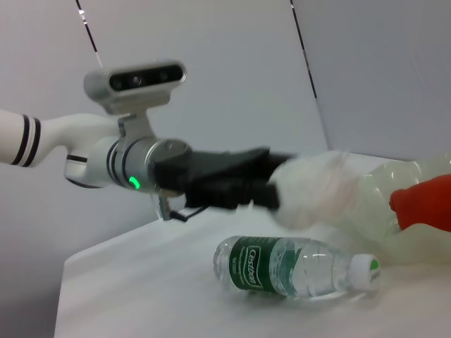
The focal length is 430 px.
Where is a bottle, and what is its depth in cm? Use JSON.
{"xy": [293, 267], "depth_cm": 42.4}
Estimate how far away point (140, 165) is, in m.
0.411
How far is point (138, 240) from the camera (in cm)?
79.4
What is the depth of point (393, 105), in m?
0.717
